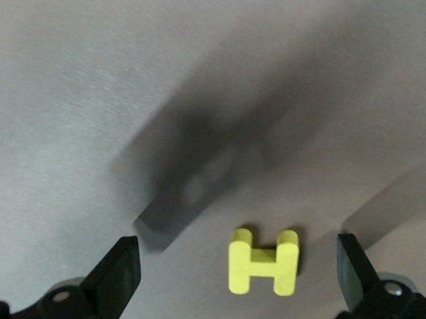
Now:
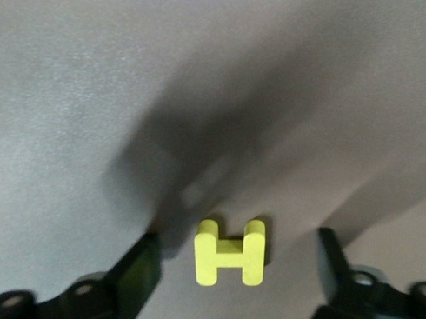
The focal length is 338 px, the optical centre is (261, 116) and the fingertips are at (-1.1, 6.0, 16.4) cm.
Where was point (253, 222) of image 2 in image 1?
[286, 232]
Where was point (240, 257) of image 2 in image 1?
[272, 267]
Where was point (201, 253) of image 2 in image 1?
[234, 261]
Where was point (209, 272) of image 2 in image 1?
[241, 280]
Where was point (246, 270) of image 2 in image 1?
[278, 280]
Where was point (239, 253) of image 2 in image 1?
[272, 262]
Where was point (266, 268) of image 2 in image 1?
[298, 278]
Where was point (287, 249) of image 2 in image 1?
[316, 257]
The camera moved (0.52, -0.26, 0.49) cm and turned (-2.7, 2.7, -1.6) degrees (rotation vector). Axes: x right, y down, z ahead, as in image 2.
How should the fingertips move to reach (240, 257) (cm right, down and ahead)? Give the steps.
In image 1: (272, 267)
Lens distortion: small
Without the rotation = (272, 267) rotated by (2.7, -2.7, 1.6) degrees = (252, 248)
Parallax in x = 252 - 240 = 12 px
Pixels from centre = 252 - 261 = -9 px
Depth = (focal length · move right - pixels from centre · move ahead) / parallax = (338 · 0.52 - (-9) · 0.49) / 12 = (175.76 - (-4.41)) / 12 = 180.17 / 12 = 15.0 cm
Right of the camera = (x - centre x) · depth / focal length = (240 - 261) · 15.0 / 338 = -0.9 cm
Down from the camera = (y - centre y) · depth / focal length = (257 - 116) · 15.0 / 338 = 6.3 cm
Offset = (right, down, depth) - fingertips = (-0.9, 6.3, 15.0) - (-1.1, 6.0, 16.4) = (0.2, 0.3, -1.4) cm
Would closing now pinch that exact spot? yes
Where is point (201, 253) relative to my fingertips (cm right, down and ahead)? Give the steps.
In image 1: (234, 261)
Lens distortion: small
Without the rotation = (234, 261) rotated by (2.7, -2.7, 1.6) degrees = (215, 242)
Parallax in x = 215 - 201 = 14 px
Pixels from centre = 215 - 261 = -46 px
Depth = (focal length · move right - pixels from centre · move ahead) / parallax = (338 · 0.52 - (-46) · 0.49) / 14 = (175.76 - (-22.54)) / 14 = 198.3 / 14 = 14.2 cm
Right of the camera = (x - centre x) · depth / focal length = (201 - 261) · 14.2 / 338 = -2.5 cm
Down from the camera = (y - centre y) · depth / focal length = (253 - 116) · 14.2 / 338 = 5.8 cm
Offset = (right, down, depth) - fingertips = (-2.5, 5.8, 14.2) - (-1.1, 6.0, 16.4) = (-1.4, -0.2, -2.2) cm
Would closing now pinch that exact spot? yes
